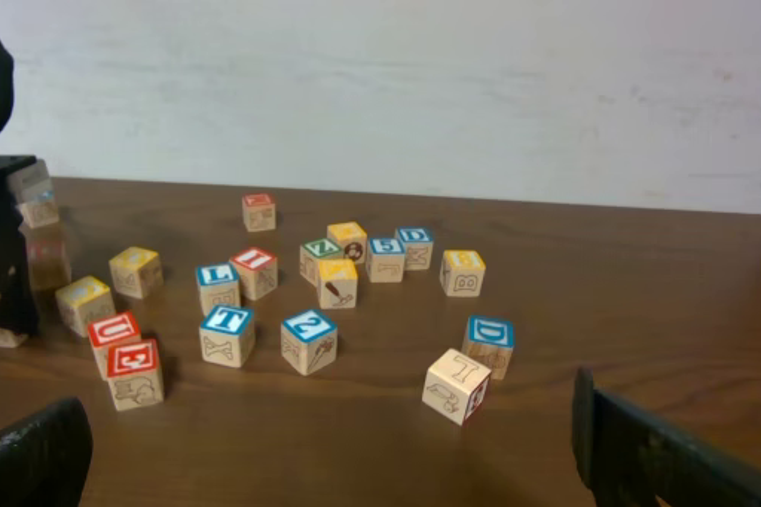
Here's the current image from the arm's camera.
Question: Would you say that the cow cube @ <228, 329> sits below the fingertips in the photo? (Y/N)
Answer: N

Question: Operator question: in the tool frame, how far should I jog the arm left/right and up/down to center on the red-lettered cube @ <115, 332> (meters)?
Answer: 0.144 meters to the left, 0.104 meters down

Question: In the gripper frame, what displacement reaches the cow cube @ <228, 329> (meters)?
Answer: 0.069 meters to the left, 0.105 meters down, 0.210 meters forward

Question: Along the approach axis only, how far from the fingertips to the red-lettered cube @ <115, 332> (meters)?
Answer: 0.204 meters

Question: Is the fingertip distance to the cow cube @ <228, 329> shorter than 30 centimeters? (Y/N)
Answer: Y

